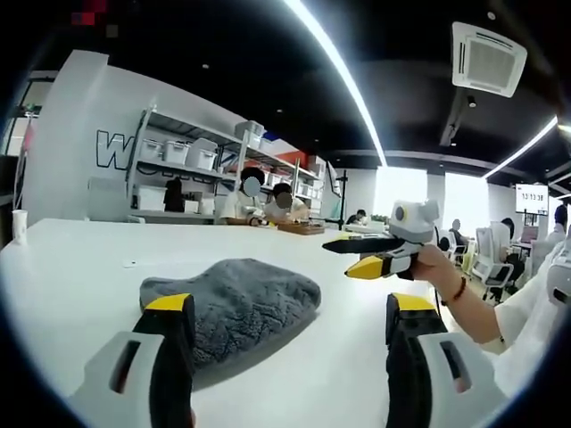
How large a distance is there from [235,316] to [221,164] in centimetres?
313.2

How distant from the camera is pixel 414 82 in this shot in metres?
1.768

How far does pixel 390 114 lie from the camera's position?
2831 mm

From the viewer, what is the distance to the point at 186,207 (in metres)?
2.301

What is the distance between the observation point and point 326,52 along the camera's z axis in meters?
1.365

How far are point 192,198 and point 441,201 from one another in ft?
21.123

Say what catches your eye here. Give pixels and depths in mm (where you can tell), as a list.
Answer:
- grey folded towel (236, 303): 191 mm
- white table (80, 276)
- paper cup (19, 223)

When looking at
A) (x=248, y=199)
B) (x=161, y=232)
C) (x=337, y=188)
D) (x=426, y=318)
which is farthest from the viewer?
(x=337, y=188)

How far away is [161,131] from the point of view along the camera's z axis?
2004 millimetres

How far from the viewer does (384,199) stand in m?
5.389

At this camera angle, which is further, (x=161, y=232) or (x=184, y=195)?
(x=184, y=195)

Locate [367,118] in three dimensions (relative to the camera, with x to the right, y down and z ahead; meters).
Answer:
(1.288, -1.551, 2.625)

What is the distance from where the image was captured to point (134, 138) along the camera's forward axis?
1.719 metres

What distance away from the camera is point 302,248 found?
2.756 ft

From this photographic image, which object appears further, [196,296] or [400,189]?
[400,189]

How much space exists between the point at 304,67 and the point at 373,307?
2.699m

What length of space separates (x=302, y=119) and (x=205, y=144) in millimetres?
2196

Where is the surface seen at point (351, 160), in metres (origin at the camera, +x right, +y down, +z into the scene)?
(2.041, -1.669, 5.688)
